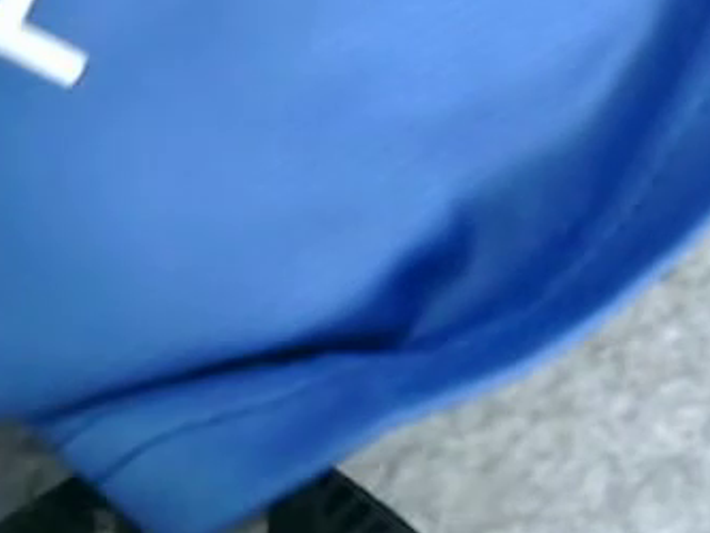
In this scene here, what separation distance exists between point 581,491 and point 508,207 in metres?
0.04

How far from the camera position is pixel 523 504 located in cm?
12.4

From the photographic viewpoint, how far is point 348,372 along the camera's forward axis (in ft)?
0.34

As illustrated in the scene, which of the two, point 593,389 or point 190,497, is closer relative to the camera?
point 190,497

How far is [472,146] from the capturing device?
0.11m

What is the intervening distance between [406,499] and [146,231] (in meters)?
0.05

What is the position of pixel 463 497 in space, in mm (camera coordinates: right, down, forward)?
(14, 29, 124)

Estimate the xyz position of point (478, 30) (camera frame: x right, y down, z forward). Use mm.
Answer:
(13, -25, 106)

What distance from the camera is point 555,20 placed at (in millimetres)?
108

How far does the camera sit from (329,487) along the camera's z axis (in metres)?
0.11

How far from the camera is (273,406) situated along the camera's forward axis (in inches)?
4.07

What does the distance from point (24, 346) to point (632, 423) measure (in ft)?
0.24

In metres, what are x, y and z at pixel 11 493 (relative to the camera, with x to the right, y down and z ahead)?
(-0.046, 0.030, 0.124)

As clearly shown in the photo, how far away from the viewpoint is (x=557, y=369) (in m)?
0.12

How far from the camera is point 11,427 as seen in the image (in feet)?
0.41

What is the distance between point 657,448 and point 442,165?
47 mm

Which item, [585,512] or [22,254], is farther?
[585,512]

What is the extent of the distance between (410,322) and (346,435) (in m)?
0.01

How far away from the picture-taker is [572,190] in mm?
110

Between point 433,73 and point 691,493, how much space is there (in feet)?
0.20

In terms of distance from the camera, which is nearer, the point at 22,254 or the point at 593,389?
the point at 22,254
